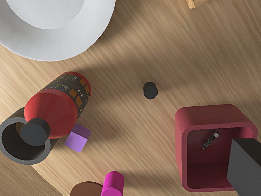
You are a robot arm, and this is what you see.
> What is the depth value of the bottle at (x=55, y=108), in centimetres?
27.3 cm
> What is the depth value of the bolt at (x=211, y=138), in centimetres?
40.3 cm
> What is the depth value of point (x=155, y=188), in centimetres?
46.7 cm
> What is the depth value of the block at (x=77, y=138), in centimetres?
39.2 cm
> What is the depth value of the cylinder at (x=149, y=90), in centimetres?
36.2 cm
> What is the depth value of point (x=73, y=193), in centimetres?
47.5 cm
